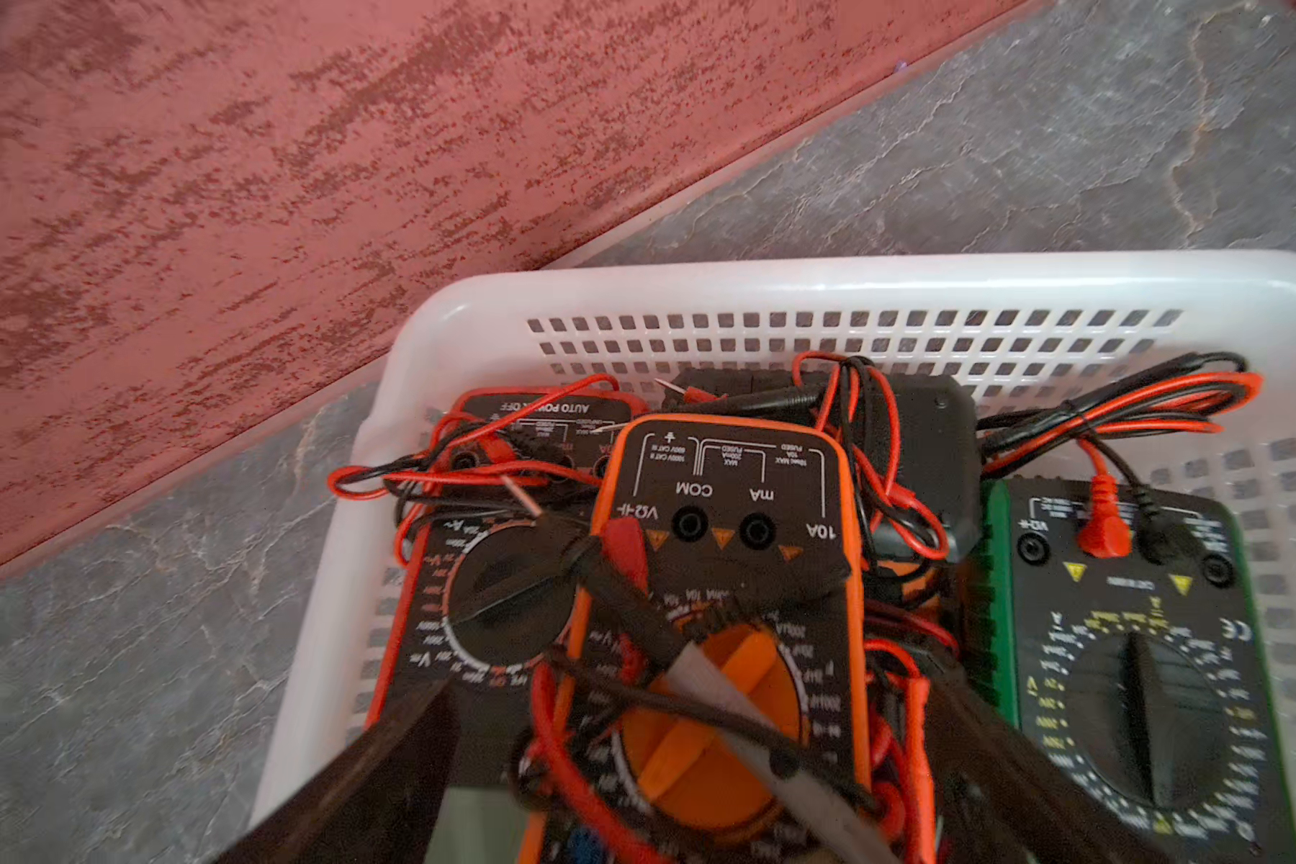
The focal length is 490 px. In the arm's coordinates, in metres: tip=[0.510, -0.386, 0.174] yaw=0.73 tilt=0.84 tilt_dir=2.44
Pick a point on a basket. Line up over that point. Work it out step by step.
Basket: at (822, 288)
Where the gripper would land: (690, 699)
Error right in the image: about 0.043 m
Error up in the image: about 0.123 m
Image right, in the arm's axes = (cos(yaw), sin(yaw)) = (cos(0.73), sin(0.73)) = (0.745, 0.667)
Image up, in the arm's axes = (-sin(yaw), cos(yaw)) = (-0.667, 0.745)
Move = error right * image right + error up * image up = 0.043 * (0.745, 0.667) + 0.123 * (-0.667, 0.745) = (-0.050, 0.120) m
Target = tip + move = (0.510, -0.386) + (-0.050, 0.120) = (0.460, -0.266) m
Distance to move = sqrt((-0.050)^2 + 0.120^2) = 0.130 m
Lined up before moving (within 0.02 m)? 0.130 >= 0.02, so no
